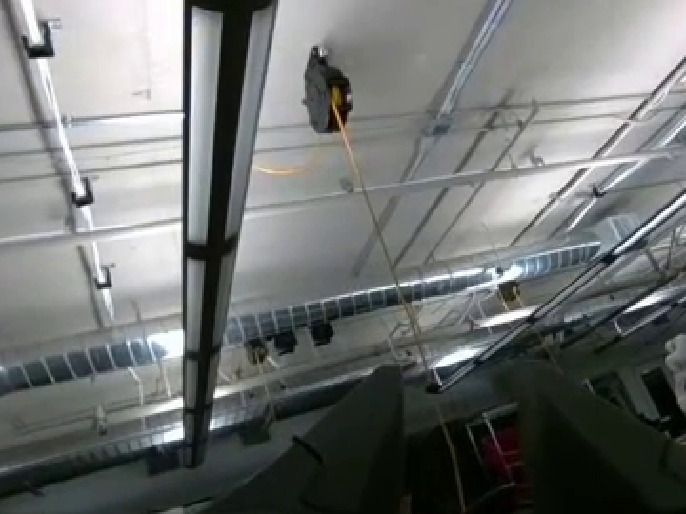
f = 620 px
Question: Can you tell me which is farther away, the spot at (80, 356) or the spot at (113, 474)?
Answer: The spot at (113, 474).

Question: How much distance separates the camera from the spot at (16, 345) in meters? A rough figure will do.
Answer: 4.2 m.

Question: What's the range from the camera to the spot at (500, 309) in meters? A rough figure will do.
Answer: 5.6 m.

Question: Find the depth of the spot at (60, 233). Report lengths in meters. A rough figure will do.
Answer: 3.4 m.

